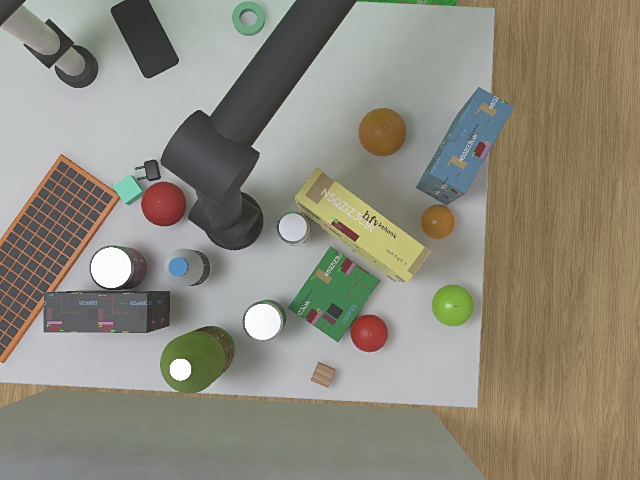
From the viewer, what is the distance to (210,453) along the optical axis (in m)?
1.551

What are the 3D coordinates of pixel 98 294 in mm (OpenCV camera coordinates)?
(-342, 84, 1336)

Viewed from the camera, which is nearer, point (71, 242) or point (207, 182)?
point (207, 182)

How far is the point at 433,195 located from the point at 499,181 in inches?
31.60

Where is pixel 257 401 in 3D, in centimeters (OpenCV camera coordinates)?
(-16.0, 41.4, 221.3)

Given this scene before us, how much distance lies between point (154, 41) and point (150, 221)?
1.067 feet

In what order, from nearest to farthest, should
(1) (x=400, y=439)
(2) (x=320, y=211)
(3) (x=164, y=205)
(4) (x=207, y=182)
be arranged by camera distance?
(4) (x=207, y=182) → (2) (x=320, y=211) → (3) (x=164, y=205) → (1) (x=400, y=439)

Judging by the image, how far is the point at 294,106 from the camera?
5.046 feet

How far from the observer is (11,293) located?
1.511 m

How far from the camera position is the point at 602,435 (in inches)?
87.45

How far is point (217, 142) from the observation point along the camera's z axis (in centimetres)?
97.6

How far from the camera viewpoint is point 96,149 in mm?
1538

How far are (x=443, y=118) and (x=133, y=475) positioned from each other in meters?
0.798

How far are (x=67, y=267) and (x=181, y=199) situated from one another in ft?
0.787

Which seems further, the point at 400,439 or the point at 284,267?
the point at 400,439

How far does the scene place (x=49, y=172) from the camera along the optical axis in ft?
4.996

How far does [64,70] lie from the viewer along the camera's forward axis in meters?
1.471

